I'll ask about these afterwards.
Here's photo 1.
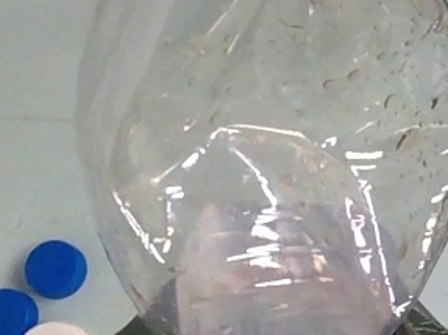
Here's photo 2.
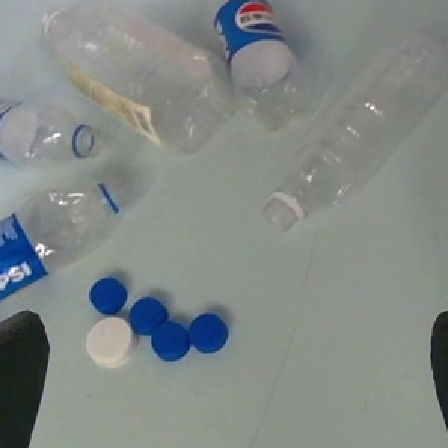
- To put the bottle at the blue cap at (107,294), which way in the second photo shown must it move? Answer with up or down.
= down
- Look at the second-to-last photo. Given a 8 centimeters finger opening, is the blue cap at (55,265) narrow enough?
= yep
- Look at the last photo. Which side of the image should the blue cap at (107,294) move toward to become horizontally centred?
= right
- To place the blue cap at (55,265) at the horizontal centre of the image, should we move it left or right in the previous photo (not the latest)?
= right
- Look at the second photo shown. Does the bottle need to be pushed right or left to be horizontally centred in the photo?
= right
